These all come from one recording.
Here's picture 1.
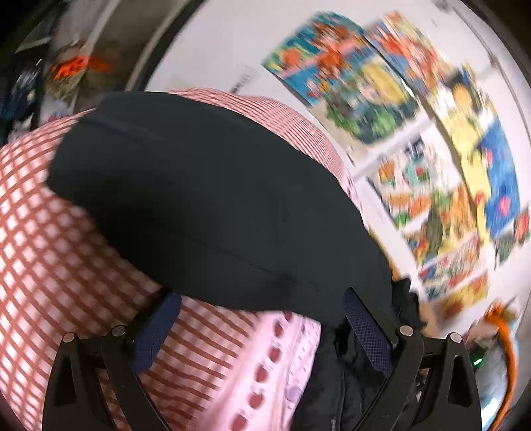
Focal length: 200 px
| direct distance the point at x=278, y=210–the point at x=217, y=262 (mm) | 65 |
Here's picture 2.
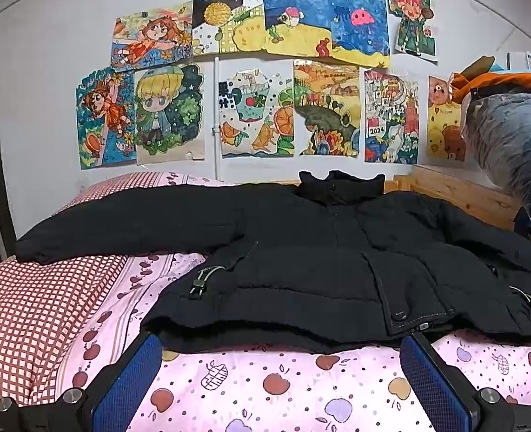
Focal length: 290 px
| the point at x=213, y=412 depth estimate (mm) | 165 |
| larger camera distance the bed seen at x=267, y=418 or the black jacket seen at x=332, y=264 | black jacket |
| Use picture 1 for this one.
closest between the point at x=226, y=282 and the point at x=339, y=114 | point at x=226, y=282 |
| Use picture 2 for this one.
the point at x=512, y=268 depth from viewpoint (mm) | 322 |
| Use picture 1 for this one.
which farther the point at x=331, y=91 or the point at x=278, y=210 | point at x=331, y=91 |
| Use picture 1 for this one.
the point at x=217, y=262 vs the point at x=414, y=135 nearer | point at x=217, y=262 |
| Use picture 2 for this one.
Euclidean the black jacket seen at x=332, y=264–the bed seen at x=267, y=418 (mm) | 160 |
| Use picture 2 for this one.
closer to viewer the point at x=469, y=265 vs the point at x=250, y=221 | point at x=469, y=265 |
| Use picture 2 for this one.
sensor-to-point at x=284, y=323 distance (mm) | 209 |
